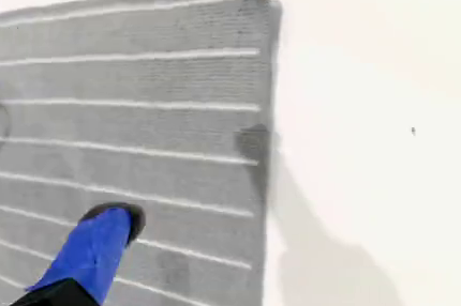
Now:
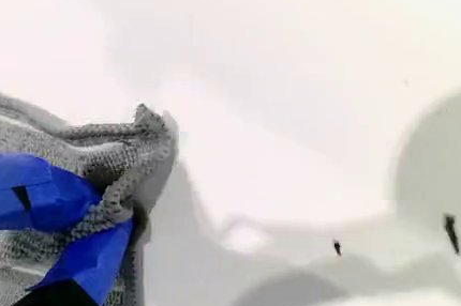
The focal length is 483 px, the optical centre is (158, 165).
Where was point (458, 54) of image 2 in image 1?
out of view
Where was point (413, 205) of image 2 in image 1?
out of view
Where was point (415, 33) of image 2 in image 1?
out of view
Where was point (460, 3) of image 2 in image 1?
out of view
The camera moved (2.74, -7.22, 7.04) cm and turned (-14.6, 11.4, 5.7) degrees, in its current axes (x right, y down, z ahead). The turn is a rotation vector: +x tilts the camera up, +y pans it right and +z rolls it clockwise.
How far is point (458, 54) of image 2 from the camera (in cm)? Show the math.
Same point in image 1: out of view, so can't triangulate
Depth ≈ 9.4 cm
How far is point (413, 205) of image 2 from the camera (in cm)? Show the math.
Same point in image 1: out of view, so can't triangulate
Depth ≈ 10.8 cm
